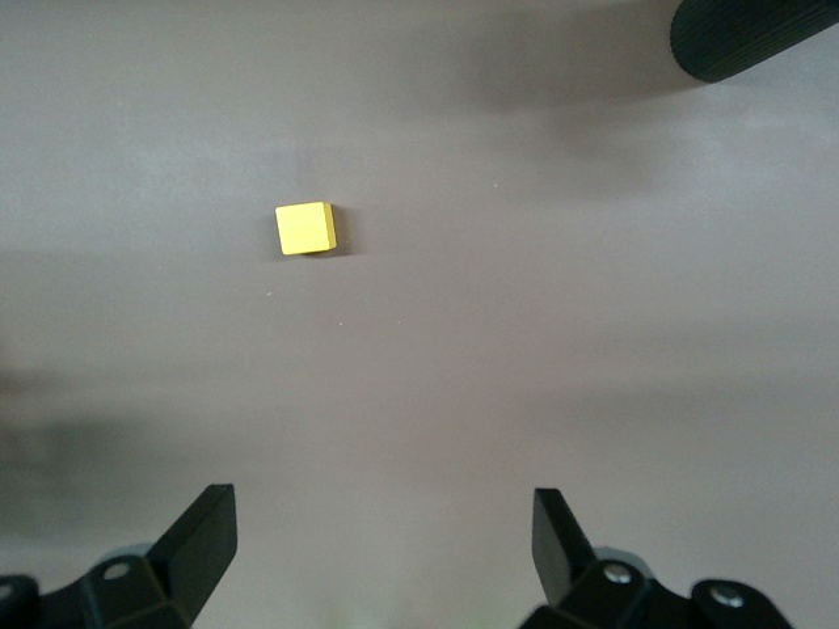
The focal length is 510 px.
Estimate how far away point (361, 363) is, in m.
0.60
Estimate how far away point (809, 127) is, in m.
0.54
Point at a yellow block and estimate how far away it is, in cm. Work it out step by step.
Location: (304, 229)
Edge pixels: (278, 231), (334, 225)
Size in the image = sqrt((334 - 278)**2 + (231 - 225)**2) = 56 px
Actual size ~ 5.8 cm
Depth = focal length * actual size / size in the image = 510 * 5.8 / 56 = 52.8 cm
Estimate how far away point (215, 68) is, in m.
0.55
